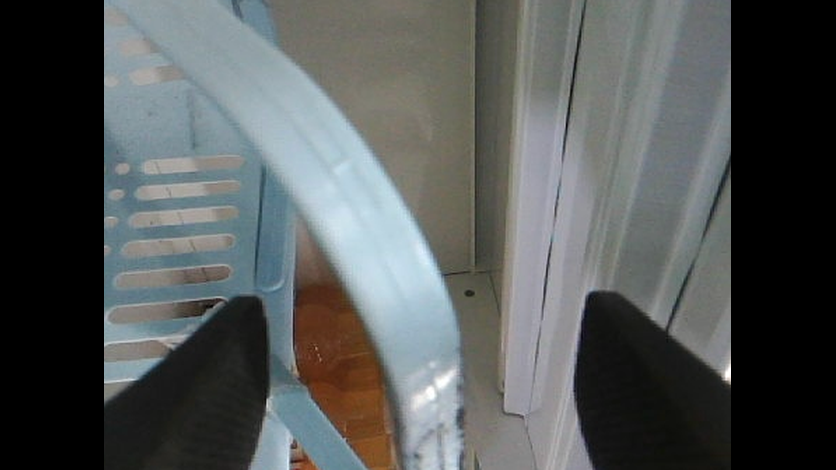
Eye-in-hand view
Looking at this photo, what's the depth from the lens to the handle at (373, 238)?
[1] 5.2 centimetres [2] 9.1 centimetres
[2] 9.1 centimetres
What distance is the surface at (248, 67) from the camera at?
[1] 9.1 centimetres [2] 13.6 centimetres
[1] 9.1 centimetres
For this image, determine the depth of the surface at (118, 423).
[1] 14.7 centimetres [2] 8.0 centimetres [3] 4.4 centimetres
[2] 8.0 centimetres
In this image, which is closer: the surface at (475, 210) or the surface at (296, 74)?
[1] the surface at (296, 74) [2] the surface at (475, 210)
[1] the surface at (296, 74)
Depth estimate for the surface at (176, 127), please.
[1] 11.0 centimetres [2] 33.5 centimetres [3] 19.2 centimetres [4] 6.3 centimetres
[2] 33.5 centimetres
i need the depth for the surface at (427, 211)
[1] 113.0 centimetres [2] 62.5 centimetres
[2] 62.5 centimetres
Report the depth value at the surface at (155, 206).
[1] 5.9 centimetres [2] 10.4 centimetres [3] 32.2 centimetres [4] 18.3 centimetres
[3] 32.2 centimetres
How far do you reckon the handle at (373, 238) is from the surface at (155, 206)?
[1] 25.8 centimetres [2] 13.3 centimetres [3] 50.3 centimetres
[1] 25.8 centimetres
